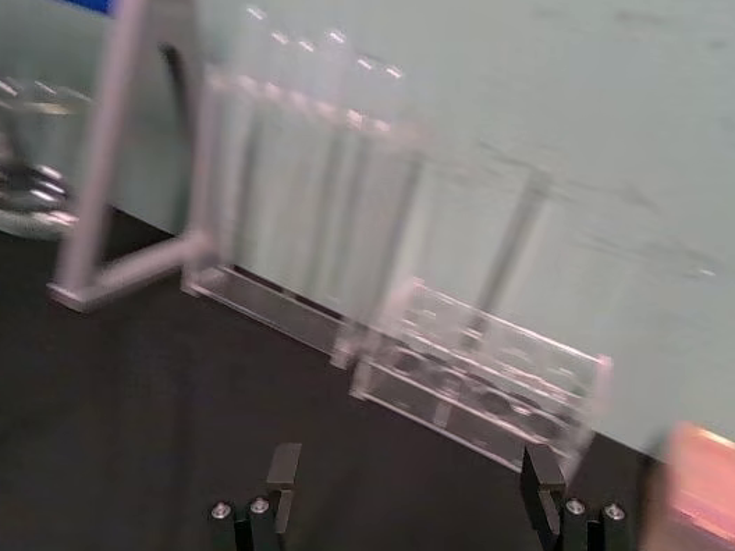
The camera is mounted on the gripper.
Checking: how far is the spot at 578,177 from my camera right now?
37.5 cm

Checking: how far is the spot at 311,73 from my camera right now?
38.7 cm

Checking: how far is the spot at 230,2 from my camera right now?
45.9 cm

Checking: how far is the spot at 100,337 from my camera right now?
39.1 cm

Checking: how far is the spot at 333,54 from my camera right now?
37.1 cm

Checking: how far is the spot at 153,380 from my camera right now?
36.3 cm

